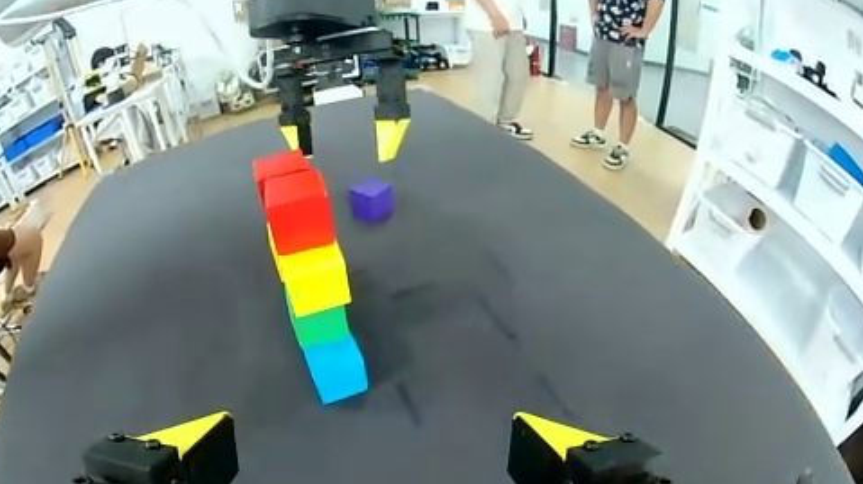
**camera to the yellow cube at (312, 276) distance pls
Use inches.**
7.2 in

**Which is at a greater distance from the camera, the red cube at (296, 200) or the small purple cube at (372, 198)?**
The small purple cube

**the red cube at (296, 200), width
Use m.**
0.031 m

